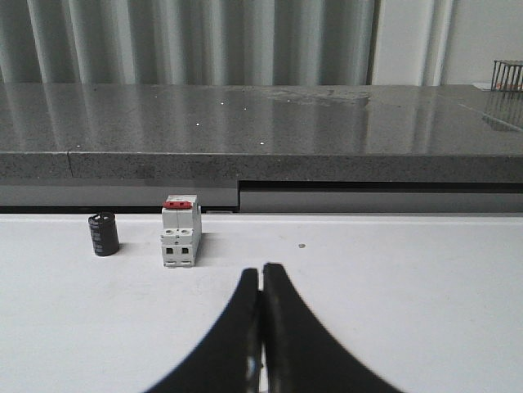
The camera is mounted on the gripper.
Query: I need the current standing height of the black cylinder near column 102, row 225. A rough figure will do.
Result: 51 mm
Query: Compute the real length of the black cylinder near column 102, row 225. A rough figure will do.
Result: 53 mm
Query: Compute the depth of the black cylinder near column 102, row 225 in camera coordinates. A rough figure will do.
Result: 473 mm
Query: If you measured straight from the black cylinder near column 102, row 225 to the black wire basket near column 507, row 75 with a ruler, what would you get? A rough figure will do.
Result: 955 mm
